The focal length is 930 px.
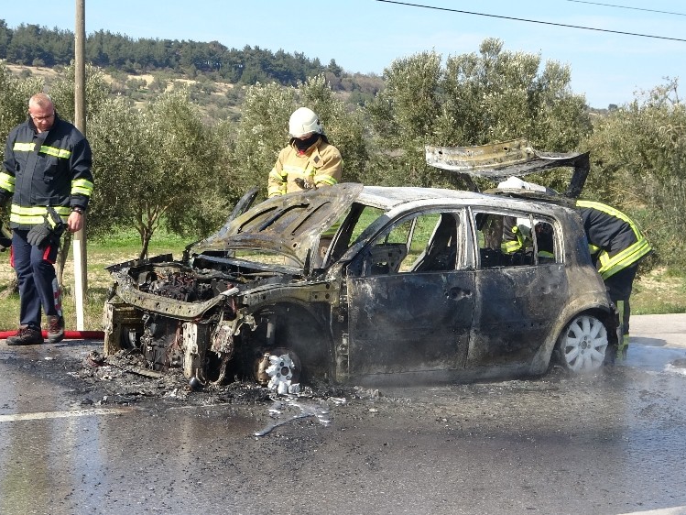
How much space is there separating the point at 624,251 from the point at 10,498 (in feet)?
18.6

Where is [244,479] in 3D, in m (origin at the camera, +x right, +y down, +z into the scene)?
(-0.51, 1.15, 4.82)

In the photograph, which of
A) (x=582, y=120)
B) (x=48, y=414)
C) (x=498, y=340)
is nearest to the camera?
(x=48, y=414)

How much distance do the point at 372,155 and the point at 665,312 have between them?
447 inches

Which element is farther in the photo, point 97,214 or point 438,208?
point 97,214

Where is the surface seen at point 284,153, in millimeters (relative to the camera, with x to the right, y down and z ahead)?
(-570, -1010, 9059)

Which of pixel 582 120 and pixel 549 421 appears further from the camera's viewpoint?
pixel 582 120

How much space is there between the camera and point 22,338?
8094 mm

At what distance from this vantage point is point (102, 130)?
2189 centimetres

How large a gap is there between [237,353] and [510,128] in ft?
65.0

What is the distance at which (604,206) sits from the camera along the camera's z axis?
8.36 m

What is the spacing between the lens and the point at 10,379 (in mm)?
6810

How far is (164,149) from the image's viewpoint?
25.5 m

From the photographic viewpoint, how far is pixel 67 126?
812 cm

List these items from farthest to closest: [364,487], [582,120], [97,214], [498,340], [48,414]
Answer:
1. [582,120]
2. [97,214]
3. [498,340]
4. [48,414]
5. [364,487]

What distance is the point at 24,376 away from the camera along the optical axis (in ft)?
22.8

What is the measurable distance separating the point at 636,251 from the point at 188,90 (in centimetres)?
2324

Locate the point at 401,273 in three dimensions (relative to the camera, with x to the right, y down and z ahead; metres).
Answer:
(0.43, 0.12, 6.82)

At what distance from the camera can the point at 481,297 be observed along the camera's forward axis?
7029 millimetres

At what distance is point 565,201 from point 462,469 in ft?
11.5

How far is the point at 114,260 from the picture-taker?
33546 mm

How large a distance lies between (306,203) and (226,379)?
1.67 metres

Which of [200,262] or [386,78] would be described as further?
[386,78]
